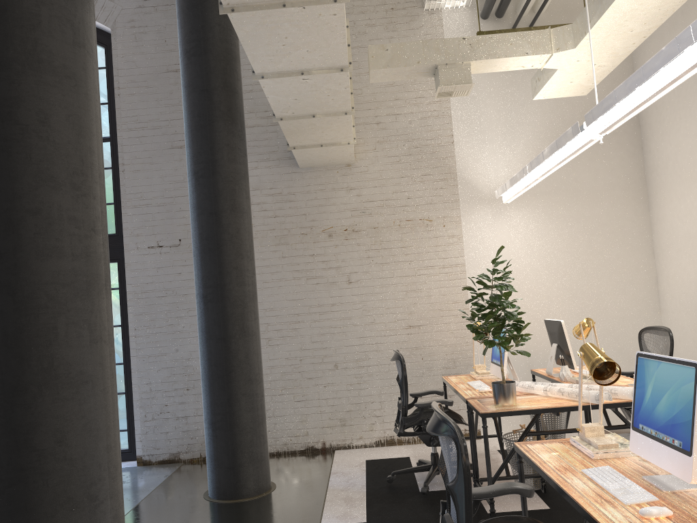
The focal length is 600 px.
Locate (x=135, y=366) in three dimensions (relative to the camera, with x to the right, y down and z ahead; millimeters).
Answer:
(-2265, 1010, 6408)

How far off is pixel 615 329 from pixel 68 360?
5702mm

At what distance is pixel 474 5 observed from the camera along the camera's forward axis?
6530 millimetres

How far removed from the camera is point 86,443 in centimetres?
200

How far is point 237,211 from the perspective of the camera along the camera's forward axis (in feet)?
16.7

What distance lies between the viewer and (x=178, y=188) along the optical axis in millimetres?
6499

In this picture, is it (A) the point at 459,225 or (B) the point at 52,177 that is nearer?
(B) the point at 52,177

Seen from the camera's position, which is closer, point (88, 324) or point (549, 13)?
point (88, 324)

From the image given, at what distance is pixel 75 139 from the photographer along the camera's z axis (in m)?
2.08

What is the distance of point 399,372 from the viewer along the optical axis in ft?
16.0

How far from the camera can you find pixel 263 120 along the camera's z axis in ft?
21.4

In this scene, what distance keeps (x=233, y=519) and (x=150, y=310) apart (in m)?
2.75

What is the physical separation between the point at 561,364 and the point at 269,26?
3.75 metres

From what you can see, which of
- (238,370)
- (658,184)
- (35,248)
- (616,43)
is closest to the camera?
(35,248)

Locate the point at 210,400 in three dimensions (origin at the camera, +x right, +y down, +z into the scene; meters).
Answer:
(-1.14, 1.07, 4.99)

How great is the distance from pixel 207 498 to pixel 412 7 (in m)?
5.32

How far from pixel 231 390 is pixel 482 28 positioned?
15.1ft

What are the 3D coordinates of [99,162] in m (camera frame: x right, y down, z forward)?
(-0.91, -0.40, 2.20)

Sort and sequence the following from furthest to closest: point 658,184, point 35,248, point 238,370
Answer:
point 658,184
point 238,370
point 35,248

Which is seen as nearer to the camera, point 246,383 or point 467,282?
point 246,383

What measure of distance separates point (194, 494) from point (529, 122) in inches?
195

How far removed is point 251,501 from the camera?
15.9 feet

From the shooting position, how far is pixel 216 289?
16.4ft
